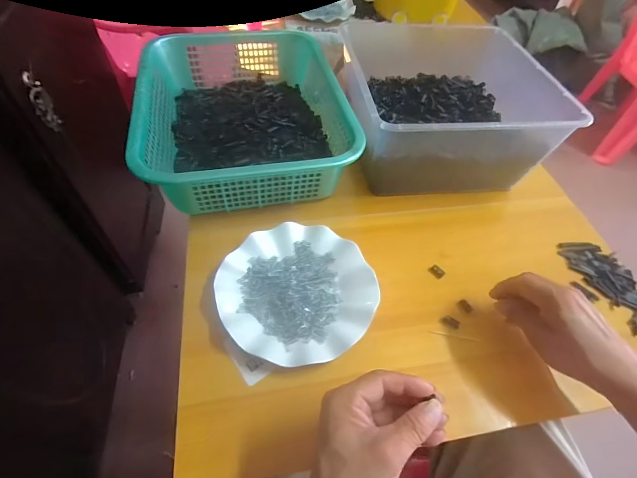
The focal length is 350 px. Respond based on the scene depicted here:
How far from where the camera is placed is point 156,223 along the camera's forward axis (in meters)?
1.05

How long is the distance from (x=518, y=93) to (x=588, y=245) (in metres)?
0.27

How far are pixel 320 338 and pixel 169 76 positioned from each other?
53.9cm

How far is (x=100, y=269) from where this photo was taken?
2.467 ft

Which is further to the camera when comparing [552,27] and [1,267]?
[552,27]

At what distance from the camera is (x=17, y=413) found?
0.54 metres

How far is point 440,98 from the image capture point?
0.62 m

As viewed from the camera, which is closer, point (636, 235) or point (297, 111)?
point (297, 111)

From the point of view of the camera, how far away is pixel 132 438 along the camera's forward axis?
804mm

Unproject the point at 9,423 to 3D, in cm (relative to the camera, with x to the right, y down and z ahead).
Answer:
(-46.5, 27.8, 52.7)

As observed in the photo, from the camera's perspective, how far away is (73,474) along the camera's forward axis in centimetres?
63.8

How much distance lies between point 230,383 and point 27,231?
1.529 ft

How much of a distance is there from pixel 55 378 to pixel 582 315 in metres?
0.79

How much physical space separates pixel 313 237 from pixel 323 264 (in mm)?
42

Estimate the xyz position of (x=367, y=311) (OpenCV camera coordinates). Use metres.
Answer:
(0.056, 0.084, 0.405)

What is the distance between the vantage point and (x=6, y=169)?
1.716ft

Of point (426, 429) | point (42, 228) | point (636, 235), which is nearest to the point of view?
point (426, 429)

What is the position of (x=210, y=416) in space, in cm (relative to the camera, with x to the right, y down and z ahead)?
(-10.5, 17.3, 34.1)

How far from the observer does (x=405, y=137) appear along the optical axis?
0.47m

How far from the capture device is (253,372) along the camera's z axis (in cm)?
37.3

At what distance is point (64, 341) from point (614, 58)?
6.610 feet

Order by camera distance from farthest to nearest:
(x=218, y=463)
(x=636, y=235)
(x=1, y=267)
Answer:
(x=636, y=235)
(x=1, y=267)
(x=218, y=463)
